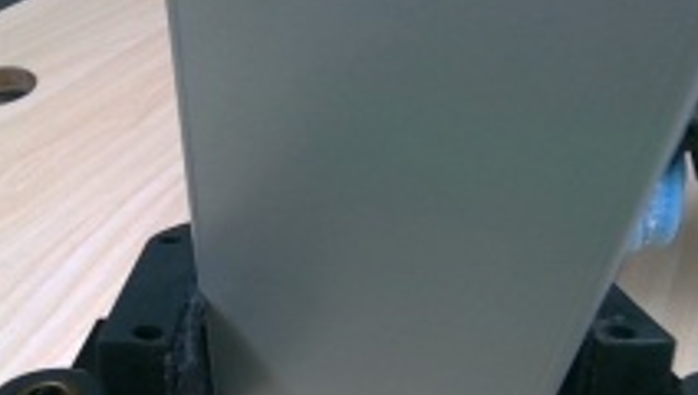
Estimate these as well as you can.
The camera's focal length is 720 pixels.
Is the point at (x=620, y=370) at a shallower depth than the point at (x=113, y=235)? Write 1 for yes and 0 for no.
1

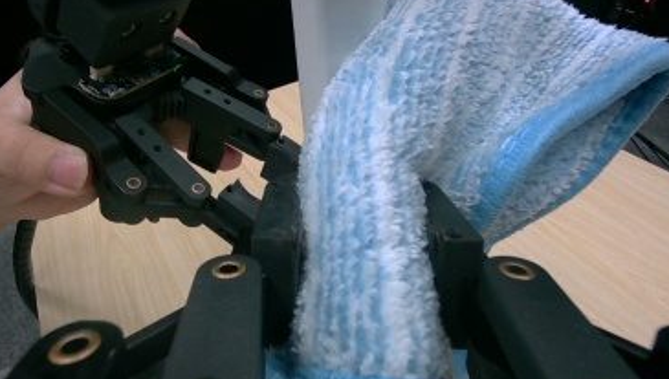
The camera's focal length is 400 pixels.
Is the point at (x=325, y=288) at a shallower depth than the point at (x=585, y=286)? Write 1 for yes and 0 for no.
1

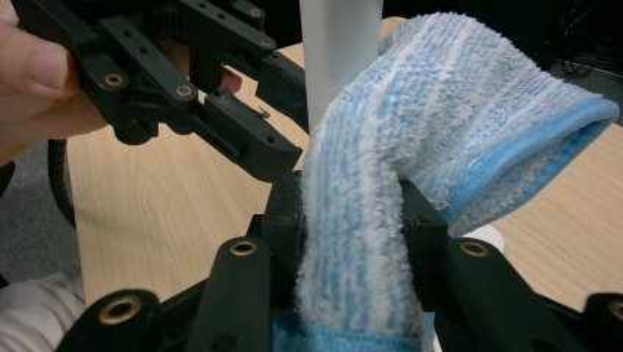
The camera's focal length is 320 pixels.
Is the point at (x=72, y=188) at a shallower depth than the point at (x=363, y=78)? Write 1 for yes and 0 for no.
0

